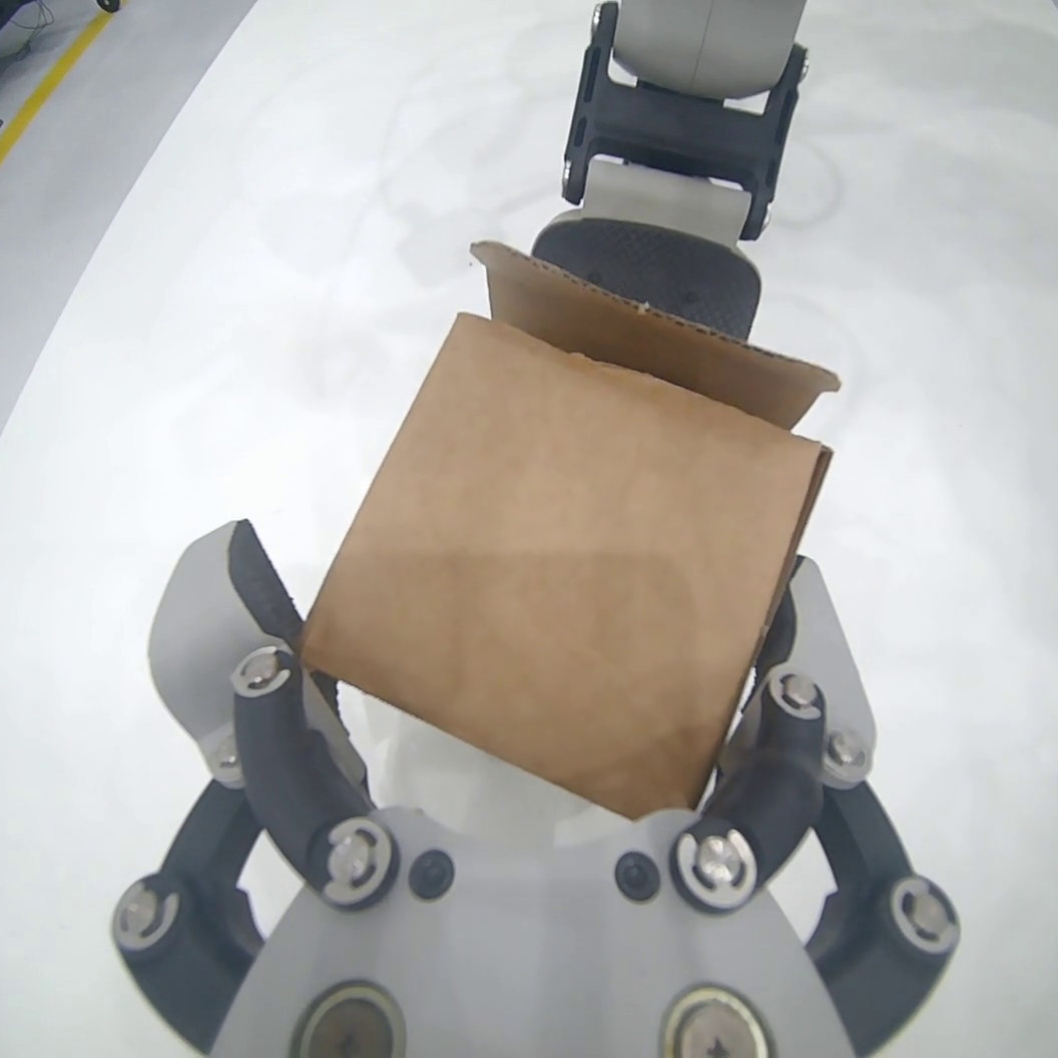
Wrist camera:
width across the carton:
0.083 metres
the carton camera depth:
0.094 metres
